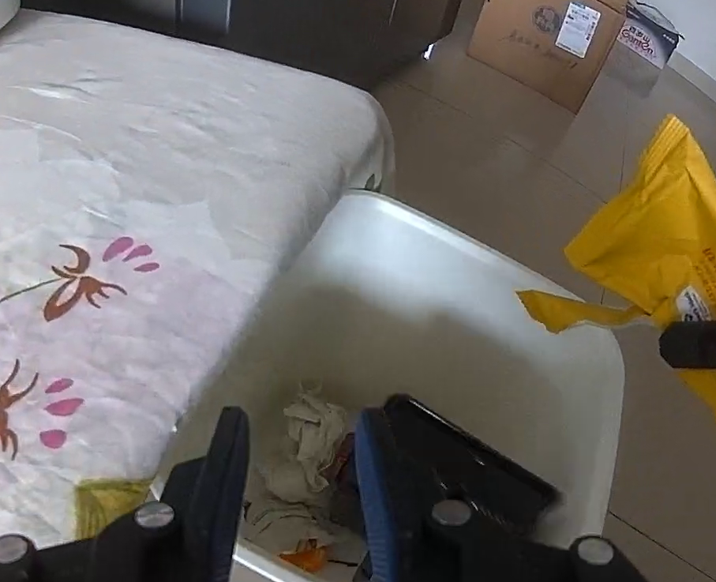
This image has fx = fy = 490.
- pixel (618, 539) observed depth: 48.1 cm
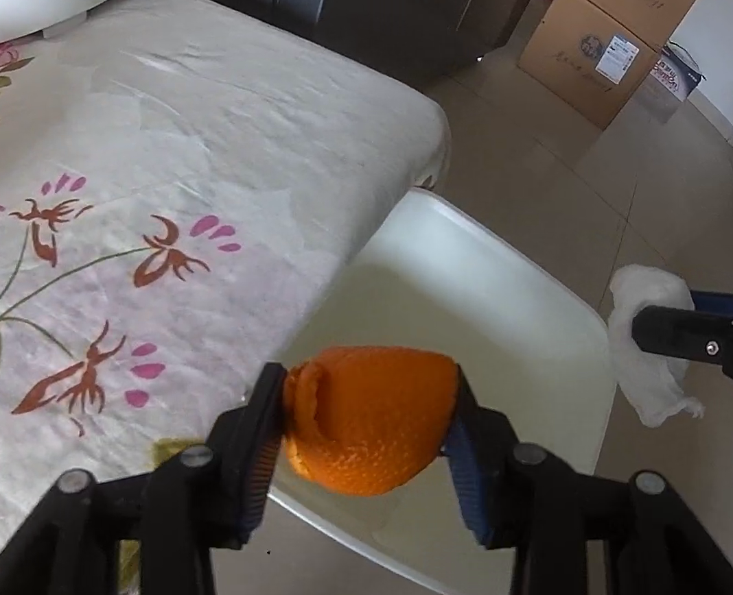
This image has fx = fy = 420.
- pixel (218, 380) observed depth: 14.7 cm
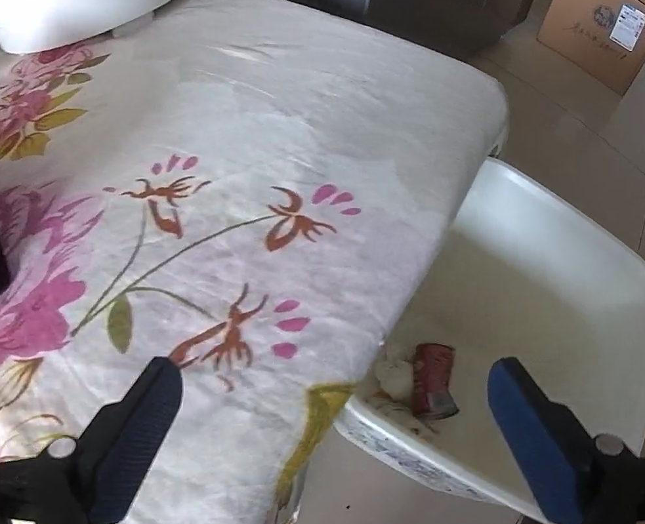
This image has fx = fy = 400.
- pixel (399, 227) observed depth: 19.2 cm
